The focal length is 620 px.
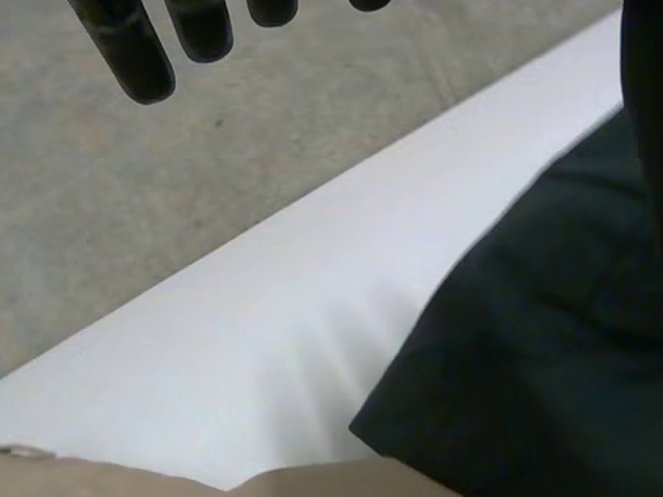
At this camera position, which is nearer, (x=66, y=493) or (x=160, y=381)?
(x=66, y=493)

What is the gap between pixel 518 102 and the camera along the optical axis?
1.774ft

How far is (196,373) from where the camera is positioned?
1.423ft

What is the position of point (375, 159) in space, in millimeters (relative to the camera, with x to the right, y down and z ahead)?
(43, -87, 595)

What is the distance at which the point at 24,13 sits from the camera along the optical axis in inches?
20.04

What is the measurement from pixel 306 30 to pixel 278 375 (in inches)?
12.91

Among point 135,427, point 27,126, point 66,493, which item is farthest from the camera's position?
point 27,126

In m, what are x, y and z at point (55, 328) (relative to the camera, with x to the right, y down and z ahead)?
(-0.254, 0.074, 0.594)

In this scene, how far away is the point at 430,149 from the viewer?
21.80 inches

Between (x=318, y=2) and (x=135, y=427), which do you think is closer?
(x=135, y=427)

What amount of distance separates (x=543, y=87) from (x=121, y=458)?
45.1 cm

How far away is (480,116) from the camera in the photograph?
55.6 centimetres

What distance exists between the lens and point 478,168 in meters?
0.474

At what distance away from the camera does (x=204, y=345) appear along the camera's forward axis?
457mm

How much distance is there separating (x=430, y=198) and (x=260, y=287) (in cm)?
15.0

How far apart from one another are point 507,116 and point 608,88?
8.8cm

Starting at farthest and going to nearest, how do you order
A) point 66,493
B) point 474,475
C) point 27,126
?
point 27,126 → point 66,493 → point 474,475

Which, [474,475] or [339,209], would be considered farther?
[339,209]

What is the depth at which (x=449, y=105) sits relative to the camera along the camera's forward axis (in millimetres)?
616

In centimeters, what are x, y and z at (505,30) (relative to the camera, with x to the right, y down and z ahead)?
(17.6, -22.1, 60.5)

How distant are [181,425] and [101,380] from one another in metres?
0.126

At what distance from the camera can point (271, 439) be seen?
1.131 feet

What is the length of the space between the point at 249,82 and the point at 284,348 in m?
0.271
